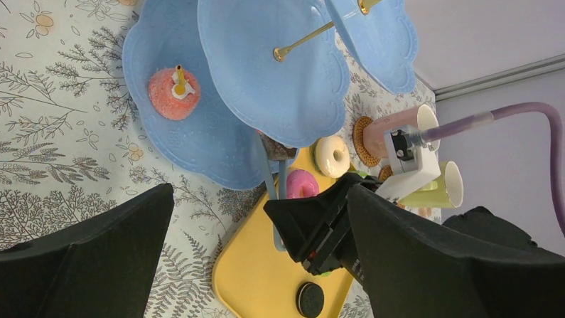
Operator: Would moving the gripper 120 millimetres in its pointing direction leave it still before the pink mug located at (417,117)? Yes or no?
Robot: yes
Operator: For the pink mug located at (417,117), what's the left/right correction for the gripper (mm)?
Robot: right: 243
